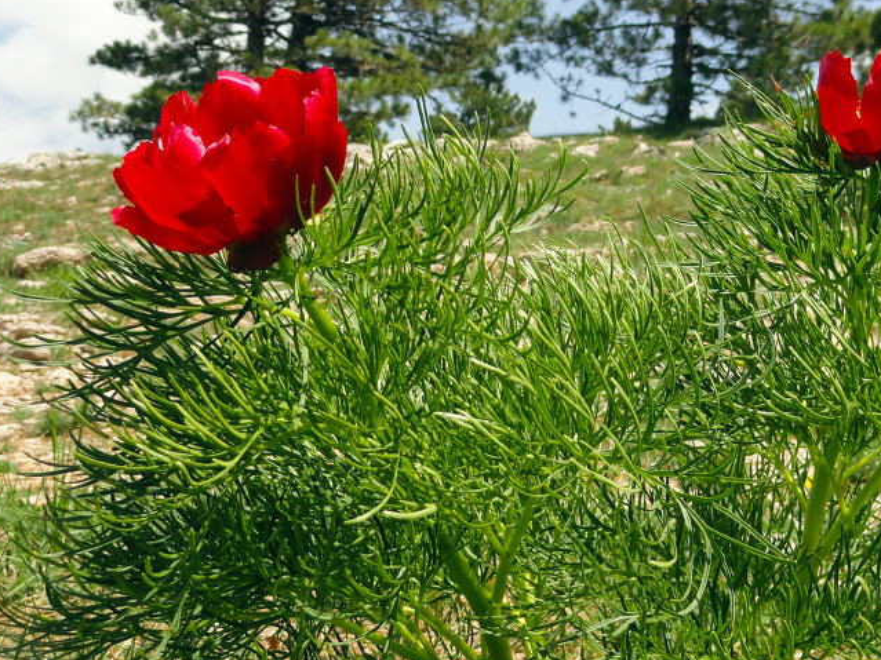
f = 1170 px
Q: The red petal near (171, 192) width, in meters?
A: 0.030 meters
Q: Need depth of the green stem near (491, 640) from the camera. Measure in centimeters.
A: 39.9 centimeters
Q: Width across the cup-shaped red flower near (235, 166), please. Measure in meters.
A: 0.075 meters
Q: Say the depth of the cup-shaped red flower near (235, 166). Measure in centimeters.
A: 35.6 centimeters
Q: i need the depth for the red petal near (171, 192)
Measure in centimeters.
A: 35.4 centimeters
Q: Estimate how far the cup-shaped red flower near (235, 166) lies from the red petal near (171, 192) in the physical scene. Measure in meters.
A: 0.021 meters
